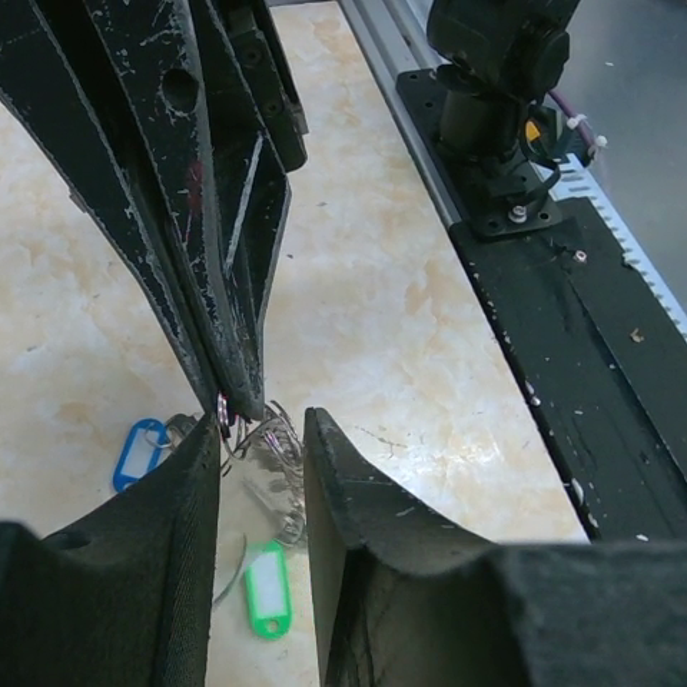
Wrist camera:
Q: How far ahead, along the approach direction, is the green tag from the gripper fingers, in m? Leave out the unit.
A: 0.021
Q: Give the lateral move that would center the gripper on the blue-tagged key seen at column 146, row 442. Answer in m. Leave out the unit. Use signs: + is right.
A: -0.070
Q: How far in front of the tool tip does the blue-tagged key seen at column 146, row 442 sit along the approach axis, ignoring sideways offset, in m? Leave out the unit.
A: 0.110
